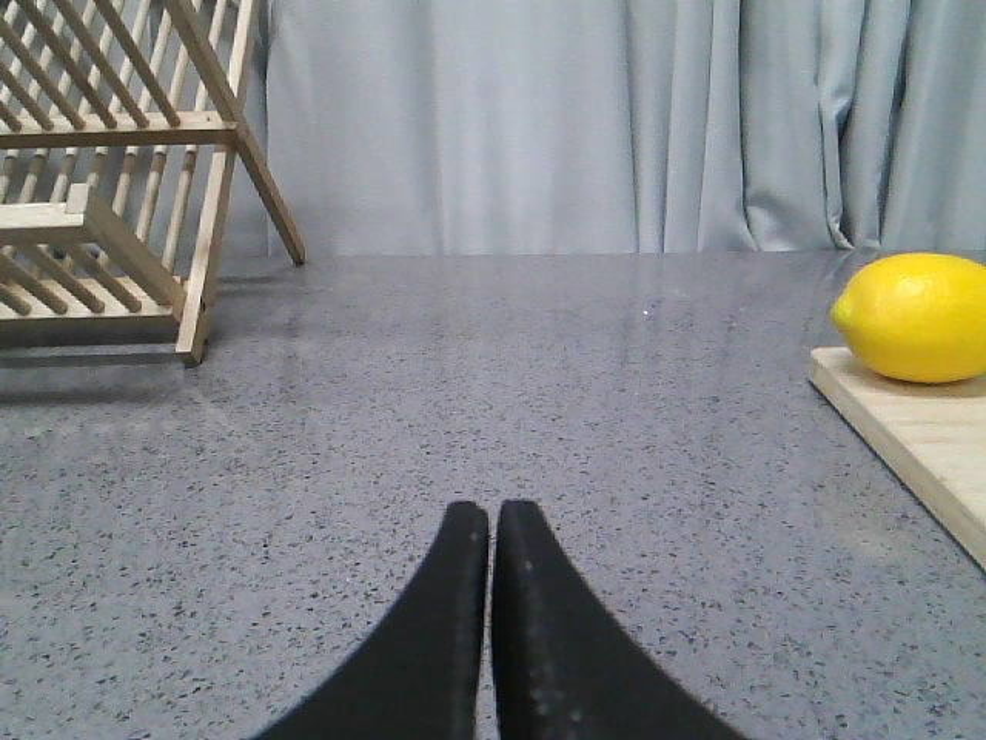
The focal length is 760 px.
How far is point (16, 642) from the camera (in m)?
0.25
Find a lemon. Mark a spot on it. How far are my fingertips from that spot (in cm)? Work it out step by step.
Where the fingertips would meet: at (491, 555), depth ≈ 11.6 cm
Lemon: at (909, 315), depth ≈ 35.6 cm
Forward = object depth - fingertip depth = 35.6 - 11.6 = 24.0 cm
Right of the fingertips ≈ 19.3 cm
Down from the fingertips ≈ -4.4 cm
Distance = √(forward² + right² + down²) = √(24.0² + 19.3² + (-4.4)²) = 31.1 cm
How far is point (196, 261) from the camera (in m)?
0.51
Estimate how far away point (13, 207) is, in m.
0.38
